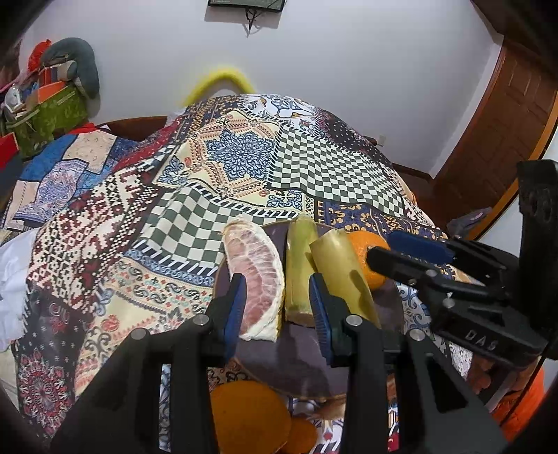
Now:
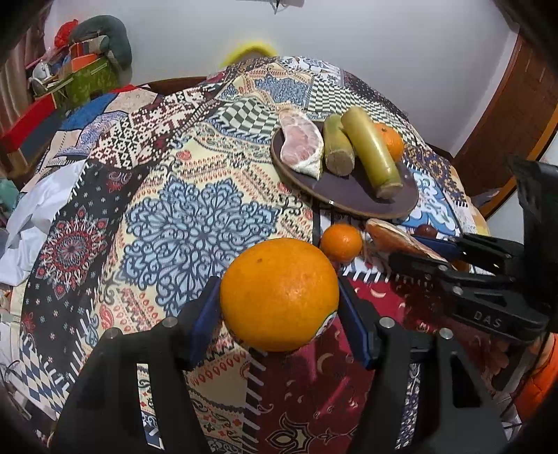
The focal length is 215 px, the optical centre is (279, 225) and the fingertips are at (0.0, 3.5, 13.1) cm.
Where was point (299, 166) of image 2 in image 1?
[249, 335]
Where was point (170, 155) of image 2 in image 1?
[95, 327]
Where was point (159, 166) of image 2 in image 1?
[88, 343]
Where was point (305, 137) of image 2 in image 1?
[258, 282]
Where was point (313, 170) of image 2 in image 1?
[268, 335]
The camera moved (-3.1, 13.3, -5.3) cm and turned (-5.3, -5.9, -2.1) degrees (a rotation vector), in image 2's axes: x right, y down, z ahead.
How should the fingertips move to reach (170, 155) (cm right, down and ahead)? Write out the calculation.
Same point in image 1: (95, 327)
Lens distortion: too large to triangulate
Depth by eye ≈ 18.3 cm
Right of the camera ≈ -10.7 cm
Down from the camera ≈ -6.8 cm
From the fingertips = (right, down, depth) - fingertips = (-10.7, -6.8, 18.3) - (0.0, 3.5, 13.1) = (-10.7, -10.3, 5.2) cm
If I closed now, would that point be between the fingertips? no
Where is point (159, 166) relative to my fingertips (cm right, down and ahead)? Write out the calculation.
Same point in image 1: (88, 343)
Lens distortion: too large to triangulate
Depth by eye ≈ 17.4 cm
Right of the camera ≈ -11.2 cm
Down from the camera ≈ -5.5 cm
From the fingertips = (right, down, depth) - fingertips = (-11.2, -5.5, 17.4) - (0.0, 3.5, 13.1) = (-11.2, -9.0, 4.3) cm
If I closed now, would that point be between the fingertips? no
